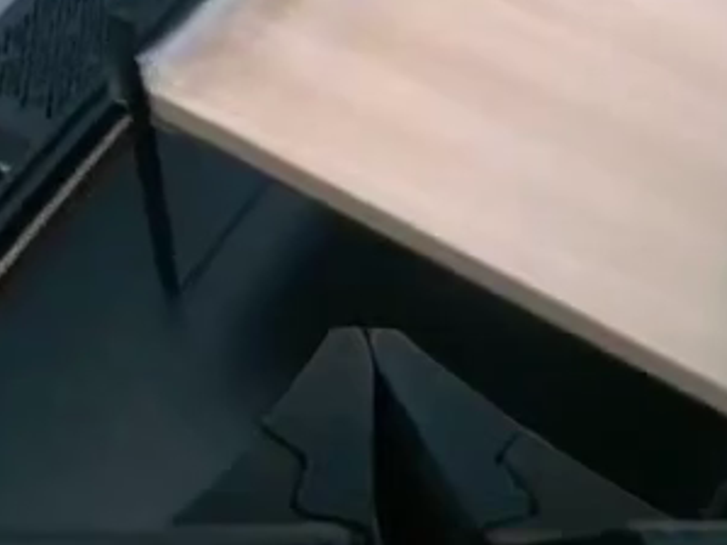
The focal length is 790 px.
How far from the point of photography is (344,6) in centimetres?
27.5

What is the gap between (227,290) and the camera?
1.255 feet

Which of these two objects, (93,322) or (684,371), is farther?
(93,322)

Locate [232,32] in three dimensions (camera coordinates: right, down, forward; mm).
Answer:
(-45, -82, 264)

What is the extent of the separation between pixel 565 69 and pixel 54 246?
0.846ft

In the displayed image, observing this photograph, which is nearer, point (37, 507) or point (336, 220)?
point (37, 507)

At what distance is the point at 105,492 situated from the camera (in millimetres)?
333

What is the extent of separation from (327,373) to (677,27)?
9.67 inches

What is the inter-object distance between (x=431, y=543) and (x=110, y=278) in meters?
0.33

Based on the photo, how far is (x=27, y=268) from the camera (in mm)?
378

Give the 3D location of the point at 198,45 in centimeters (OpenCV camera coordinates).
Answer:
(-5.6, -7.7, 25.9)

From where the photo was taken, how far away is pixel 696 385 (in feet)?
0.74

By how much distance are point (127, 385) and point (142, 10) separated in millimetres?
177

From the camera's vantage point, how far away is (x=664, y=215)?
0.24 meters

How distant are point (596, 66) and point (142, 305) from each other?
0.23 metres

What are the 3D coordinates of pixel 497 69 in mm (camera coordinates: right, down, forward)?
(44, -69, 267)

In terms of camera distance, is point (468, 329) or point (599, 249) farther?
point (468, 329)

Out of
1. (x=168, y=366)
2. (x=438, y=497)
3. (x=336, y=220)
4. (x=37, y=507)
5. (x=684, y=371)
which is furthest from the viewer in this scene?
(x=336, y=220)

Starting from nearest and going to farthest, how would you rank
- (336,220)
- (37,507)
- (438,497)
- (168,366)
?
(438,497), (37,507), (168,366), (336,220)

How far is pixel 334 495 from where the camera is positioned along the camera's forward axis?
2.49 inches

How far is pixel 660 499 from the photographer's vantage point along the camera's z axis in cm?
35.3

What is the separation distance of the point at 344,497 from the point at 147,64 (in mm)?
220

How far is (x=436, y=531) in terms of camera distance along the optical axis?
7.4cm
